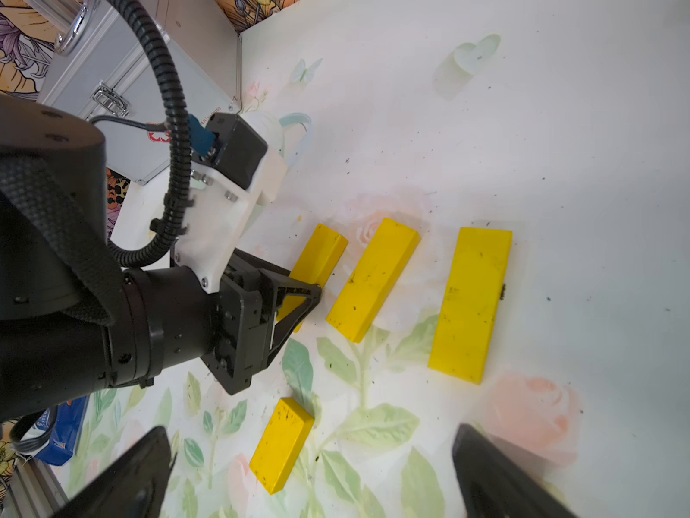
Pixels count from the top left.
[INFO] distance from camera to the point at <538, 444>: 17.0cm
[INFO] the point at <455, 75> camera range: 26.7cm
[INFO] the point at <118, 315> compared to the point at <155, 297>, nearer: the point at <118, 315>
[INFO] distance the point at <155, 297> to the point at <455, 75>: 28.3cm
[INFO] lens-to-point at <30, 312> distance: 9.4cm
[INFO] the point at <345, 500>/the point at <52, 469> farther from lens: the point at <52, 469>
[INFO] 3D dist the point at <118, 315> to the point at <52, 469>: 50.8cm
